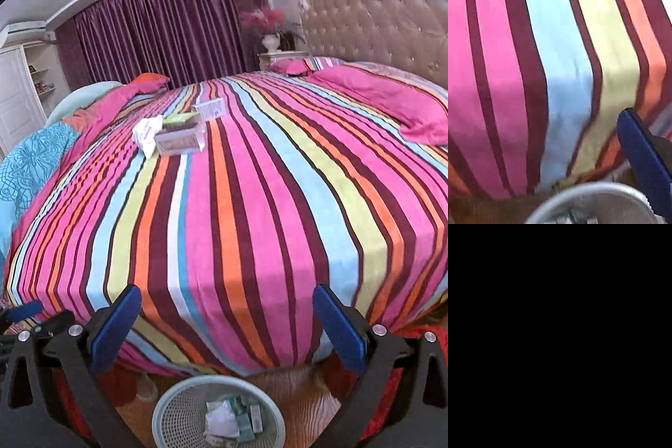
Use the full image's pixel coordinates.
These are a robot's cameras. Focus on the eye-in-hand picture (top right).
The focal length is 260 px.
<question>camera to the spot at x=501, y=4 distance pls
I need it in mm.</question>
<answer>about 157 millimetres</answer>
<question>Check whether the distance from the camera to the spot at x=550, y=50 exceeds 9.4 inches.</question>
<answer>nope</answer>
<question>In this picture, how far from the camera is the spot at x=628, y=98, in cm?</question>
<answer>about 18.6 centimetres</answer>
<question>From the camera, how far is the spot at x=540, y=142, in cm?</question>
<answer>about 20.1 centimetres</answer>
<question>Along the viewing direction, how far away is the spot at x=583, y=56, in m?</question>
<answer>about 0.163 metres</answer>
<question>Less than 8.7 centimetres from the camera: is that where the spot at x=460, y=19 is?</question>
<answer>nope</answer>
